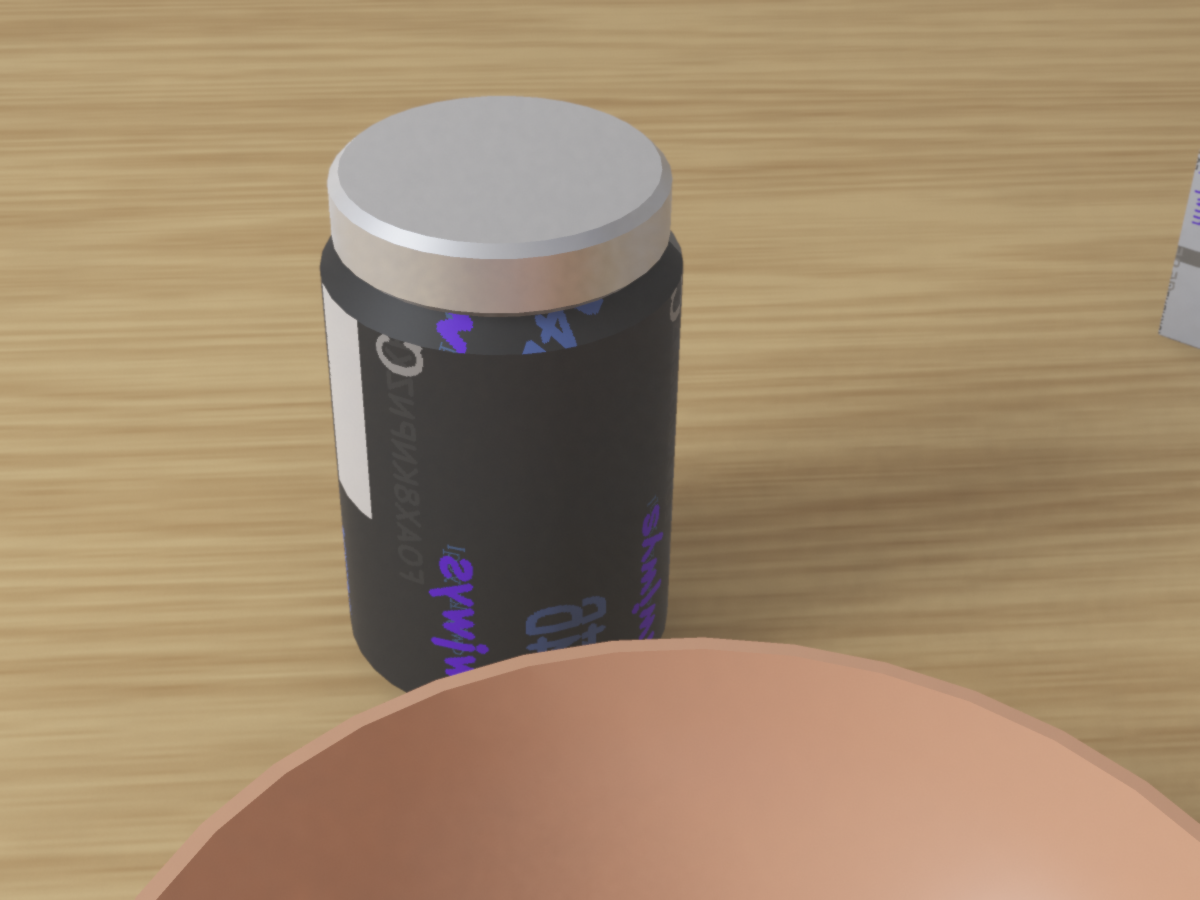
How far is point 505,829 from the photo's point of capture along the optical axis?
31.6cm

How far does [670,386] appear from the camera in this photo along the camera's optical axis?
1.168 feet

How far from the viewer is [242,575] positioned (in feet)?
1.380

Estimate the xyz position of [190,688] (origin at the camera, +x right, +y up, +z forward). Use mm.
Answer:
(-88, -51, 390)

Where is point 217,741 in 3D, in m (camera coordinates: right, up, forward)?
(-0.080, -0.061, 0.377)

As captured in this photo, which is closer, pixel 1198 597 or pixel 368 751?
pixel 368 751

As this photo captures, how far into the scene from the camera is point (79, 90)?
2.084ft

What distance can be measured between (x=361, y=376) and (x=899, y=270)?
0.802 ft

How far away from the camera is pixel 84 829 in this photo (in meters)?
0.357

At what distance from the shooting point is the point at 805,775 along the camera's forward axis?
1.050 feet

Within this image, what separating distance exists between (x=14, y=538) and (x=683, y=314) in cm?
19.4

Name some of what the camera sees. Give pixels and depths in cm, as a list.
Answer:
- jar (502,382): 32.7 cm

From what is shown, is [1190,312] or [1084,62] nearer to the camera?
[1190,312]

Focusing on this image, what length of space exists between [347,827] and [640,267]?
11.3 centimetres

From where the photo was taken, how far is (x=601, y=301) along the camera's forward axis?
33.1 centimetres

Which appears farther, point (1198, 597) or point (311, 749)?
point (1198, 597)

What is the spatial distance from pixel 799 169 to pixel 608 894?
329 mm

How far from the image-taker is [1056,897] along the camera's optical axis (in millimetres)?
301
